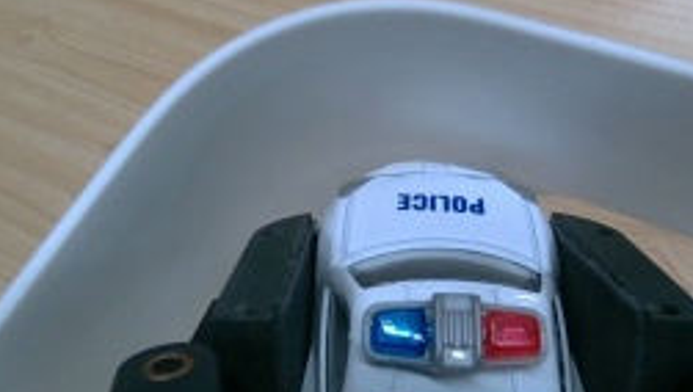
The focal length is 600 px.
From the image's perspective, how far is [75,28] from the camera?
300 millimetres

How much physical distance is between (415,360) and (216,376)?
0.025m

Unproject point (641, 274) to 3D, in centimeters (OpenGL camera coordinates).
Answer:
(4.0, -1.1, -7.8)

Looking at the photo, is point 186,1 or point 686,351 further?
point 186,1

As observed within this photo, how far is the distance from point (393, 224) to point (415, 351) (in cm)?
2.1

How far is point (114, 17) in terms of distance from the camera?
0.986ft

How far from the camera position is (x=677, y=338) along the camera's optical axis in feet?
0.222

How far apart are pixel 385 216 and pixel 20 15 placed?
29.0cm

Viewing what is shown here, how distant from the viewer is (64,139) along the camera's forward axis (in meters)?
0.271

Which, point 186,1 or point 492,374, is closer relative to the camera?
point 492,374

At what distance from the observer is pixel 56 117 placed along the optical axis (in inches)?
10.94

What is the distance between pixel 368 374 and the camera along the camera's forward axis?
0.249ft

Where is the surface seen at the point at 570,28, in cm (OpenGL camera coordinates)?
(10.0, 7.5, -26.7)

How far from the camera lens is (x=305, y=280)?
0.088m

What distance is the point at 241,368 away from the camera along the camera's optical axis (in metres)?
0.072

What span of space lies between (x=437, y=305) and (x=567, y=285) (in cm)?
2.5

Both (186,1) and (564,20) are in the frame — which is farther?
(186,1)

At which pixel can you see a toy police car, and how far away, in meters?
[445, 354], 0.073 meters
